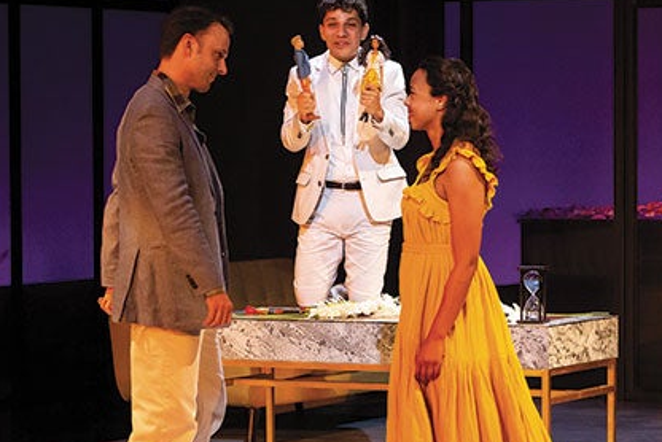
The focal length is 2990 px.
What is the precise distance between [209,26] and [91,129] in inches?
208

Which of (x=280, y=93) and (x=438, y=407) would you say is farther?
(x=280, y=93)

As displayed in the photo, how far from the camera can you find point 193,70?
898 cm

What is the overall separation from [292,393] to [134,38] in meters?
1.93

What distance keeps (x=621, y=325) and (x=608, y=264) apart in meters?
0.34

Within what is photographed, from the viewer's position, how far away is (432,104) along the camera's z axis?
29.7 ft

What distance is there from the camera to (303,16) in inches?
592

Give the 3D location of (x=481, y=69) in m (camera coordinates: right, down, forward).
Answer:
(0.84, -0.85, 16.64)

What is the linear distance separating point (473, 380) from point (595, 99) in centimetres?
744

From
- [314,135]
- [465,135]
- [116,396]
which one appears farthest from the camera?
[116,396]

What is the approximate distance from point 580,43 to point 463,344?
24.5 feet

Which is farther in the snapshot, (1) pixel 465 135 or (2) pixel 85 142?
(2) pixel 85 142

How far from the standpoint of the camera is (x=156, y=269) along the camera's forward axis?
343 inches

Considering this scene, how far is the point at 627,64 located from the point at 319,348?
20.0 ft

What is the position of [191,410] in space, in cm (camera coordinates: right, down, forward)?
(-41, 56, 883)

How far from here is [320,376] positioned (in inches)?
525

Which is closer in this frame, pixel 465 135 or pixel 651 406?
pixel 465 135

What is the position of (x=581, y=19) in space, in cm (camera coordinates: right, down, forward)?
(137, -110, 1629)

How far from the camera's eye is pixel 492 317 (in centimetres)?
912

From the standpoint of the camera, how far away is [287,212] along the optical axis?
603 inches

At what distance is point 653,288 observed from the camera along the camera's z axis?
1619 cm

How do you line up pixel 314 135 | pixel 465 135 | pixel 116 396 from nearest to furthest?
pixel 465 135
pixel 314 135
pixel 116 396

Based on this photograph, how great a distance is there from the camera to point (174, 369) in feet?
28.7
